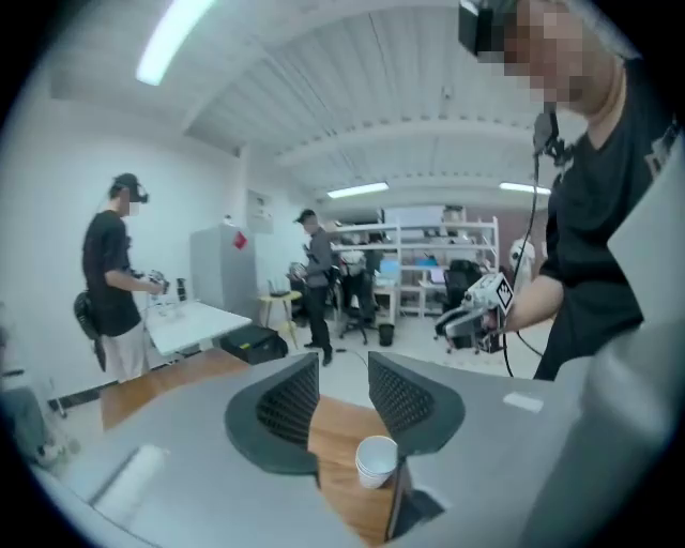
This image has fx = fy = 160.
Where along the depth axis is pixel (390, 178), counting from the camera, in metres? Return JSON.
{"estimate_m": 3.16}
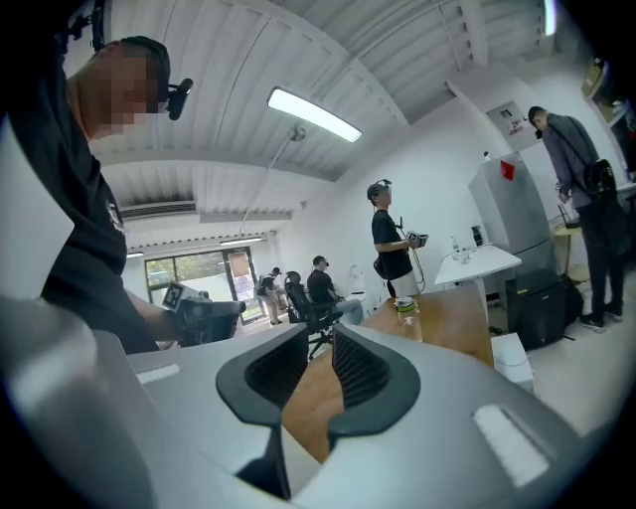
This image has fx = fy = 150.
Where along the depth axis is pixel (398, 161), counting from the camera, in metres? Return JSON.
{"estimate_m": 1.96}
